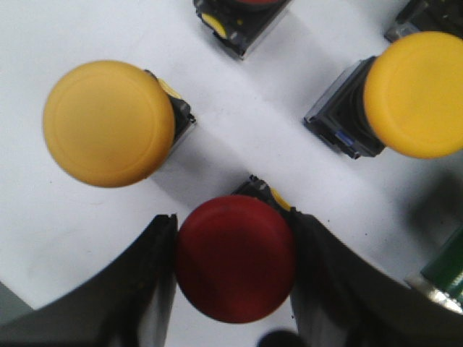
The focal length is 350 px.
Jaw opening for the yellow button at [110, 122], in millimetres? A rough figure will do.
Approximately 38 mm.
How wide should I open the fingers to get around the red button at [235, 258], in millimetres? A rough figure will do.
Somewhere near 37 mm.
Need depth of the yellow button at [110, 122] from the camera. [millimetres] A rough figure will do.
104 mm from the camera.
